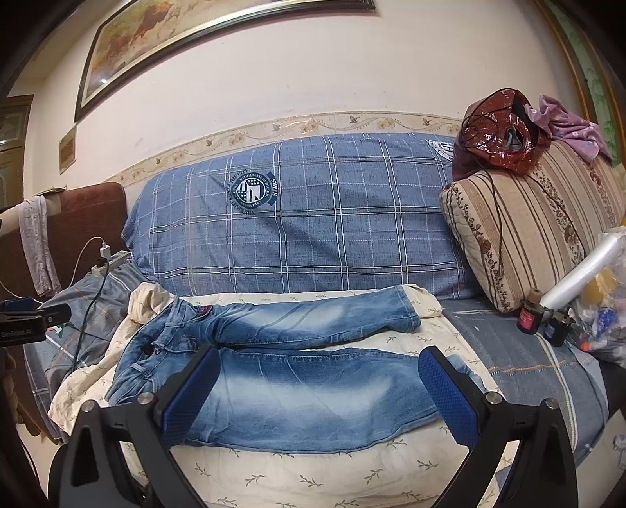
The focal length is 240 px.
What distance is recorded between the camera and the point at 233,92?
2.410ft

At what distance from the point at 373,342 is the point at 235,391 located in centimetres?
24.4

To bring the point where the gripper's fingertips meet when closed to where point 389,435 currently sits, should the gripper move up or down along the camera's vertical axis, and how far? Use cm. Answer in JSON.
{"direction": "down", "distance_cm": 14.9}

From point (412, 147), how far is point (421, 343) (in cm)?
49.9

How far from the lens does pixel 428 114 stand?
26.98 inches

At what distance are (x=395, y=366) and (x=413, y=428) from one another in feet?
0.33

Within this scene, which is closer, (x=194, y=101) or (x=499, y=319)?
(x=499, y=319)

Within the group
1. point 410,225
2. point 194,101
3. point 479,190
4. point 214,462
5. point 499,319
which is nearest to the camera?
point 214,462

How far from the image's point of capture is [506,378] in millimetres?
273

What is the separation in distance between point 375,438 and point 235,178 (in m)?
0.69

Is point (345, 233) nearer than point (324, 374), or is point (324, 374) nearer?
point (324, 374)

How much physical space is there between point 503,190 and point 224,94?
1033 millimetres

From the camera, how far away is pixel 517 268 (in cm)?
34.2

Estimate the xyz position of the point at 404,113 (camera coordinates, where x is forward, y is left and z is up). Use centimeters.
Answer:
(70.2, -32.4, 60.2)

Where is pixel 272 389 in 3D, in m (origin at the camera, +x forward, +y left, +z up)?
(0.319, 0.065, -0.166)

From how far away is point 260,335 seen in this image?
0.43 metres

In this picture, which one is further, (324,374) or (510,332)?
(510,332)

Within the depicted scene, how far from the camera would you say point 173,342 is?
43.8 cm

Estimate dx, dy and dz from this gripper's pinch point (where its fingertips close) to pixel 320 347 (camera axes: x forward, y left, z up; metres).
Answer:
(0.283, -0.004, -0.092)

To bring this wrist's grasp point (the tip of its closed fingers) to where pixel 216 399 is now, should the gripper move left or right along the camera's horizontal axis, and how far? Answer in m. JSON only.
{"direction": "left", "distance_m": 0.155}

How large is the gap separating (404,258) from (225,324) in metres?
0.43

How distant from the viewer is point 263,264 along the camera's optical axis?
627 mm

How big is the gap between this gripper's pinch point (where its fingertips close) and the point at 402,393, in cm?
21.2

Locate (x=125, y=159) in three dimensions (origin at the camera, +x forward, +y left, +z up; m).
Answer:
(0.878, 1.038, 0.627)

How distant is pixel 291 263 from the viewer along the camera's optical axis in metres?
0.61

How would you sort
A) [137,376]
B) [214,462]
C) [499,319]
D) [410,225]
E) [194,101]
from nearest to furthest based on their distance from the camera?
[214,462], [137,376], [499,319], [410,225], [194,101]

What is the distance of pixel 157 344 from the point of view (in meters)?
0.42
